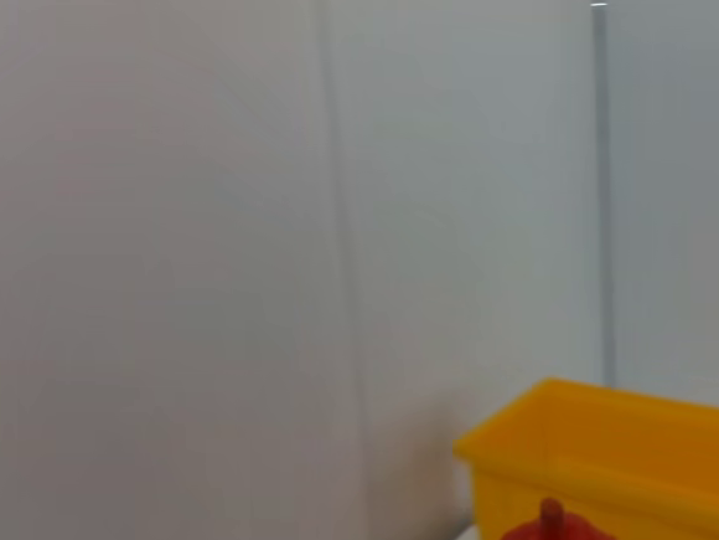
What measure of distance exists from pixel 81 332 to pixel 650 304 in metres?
0.609

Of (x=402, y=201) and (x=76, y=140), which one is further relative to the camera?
(x=402, y=201)

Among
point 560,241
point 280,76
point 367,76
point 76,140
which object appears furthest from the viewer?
point 560,241

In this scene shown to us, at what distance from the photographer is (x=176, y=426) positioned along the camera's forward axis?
40.6 centimetres

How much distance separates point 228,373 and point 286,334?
4.8 centimetres

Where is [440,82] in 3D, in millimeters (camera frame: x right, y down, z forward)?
(60, -140, 562)

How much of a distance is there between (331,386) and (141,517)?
14.8 centimetres

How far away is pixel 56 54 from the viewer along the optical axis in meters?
0.340

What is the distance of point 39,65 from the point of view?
334 mm

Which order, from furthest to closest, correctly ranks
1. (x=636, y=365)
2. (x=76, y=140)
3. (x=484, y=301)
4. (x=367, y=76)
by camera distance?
(x=636, y=365) > (x=484, y=301) > (x=367, y=76) > (x=76, y=140)

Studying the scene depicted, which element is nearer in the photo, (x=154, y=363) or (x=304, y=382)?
(x=154, y=363)

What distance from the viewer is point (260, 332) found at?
1.462 ft

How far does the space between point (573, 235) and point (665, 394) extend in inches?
8.05

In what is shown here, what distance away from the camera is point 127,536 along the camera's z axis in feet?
1.273

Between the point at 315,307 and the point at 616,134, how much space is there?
0.443m

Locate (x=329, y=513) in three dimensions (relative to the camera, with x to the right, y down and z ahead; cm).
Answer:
(-2.0, 16.2, 50.6)

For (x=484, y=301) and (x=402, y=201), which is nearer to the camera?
(x=402, y=201)

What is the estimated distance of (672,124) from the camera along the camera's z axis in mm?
742

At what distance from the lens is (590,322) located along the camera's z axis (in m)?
0.796

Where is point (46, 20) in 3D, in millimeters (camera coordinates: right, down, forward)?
(-137, -110, 335)

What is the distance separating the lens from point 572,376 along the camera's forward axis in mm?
773

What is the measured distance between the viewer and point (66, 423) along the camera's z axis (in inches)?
14.08

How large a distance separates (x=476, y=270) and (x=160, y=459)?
1.030 feet
